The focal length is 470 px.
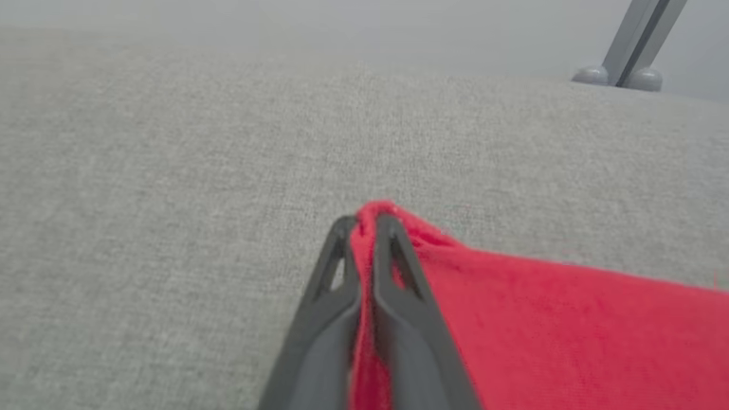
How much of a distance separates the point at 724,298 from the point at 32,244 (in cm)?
21.5

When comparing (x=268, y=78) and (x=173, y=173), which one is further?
(x=268, y=78)

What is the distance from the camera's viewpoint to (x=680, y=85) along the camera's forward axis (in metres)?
0.554

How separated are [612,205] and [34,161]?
0.221m

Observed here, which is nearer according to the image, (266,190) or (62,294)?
(62,294)

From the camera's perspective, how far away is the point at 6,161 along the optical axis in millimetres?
176

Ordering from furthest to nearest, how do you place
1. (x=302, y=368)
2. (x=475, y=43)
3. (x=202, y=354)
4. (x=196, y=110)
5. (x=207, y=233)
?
(x=475, y=43) → (x=196, y=110) → (x=207, y=233) → (x=202, y=354) → (x=302, y=368)

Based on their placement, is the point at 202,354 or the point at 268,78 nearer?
the point at 202,354

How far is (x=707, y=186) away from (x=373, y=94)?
0.505 feet

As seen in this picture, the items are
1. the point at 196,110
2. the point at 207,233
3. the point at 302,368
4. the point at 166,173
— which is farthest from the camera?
the point at 196,110

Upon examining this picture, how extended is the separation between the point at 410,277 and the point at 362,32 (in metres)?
0.507

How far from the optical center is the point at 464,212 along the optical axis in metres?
0.167

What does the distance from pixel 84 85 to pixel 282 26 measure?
0.368 metres

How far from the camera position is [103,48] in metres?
0.256

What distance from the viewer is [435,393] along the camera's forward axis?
0.064m

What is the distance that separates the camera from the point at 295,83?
236 millimetres

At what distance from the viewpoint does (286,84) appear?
234mm

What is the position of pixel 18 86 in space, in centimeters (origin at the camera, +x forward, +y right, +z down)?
(22.1, -16.5, -5.7)

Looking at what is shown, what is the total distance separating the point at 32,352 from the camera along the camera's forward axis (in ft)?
0.393

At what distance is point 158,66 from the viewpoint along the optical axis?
24.2 cm

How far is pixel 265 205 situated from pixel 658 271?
13.4 cm

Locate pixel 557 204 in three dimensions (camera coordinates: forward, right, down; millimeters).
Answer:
(174, 74, 0)

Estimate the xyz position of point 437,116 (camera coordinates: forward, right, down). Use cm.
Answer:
(22.1, 3.5, -4.2)
